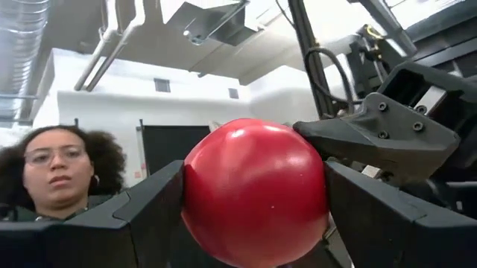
the red tomato at (256, 209) depth from viewpoint:
90 mm
the red tomato at (256, 209) sideways correction:
left by 4 mm
